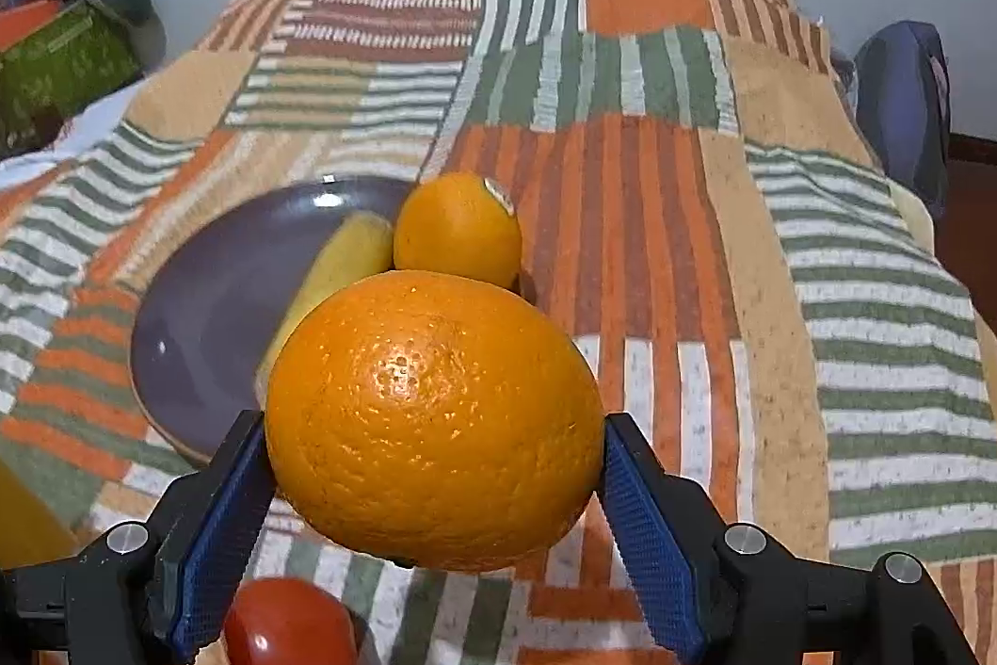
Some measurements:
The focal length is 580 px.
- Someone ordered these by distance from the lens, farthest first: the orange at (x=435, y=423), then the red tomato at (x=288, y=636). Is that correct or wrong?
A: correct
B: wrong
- B
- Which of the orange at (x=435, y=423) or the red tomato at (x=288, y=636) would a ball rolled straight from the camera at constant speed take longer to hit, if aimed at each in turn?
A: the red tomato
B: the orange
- A
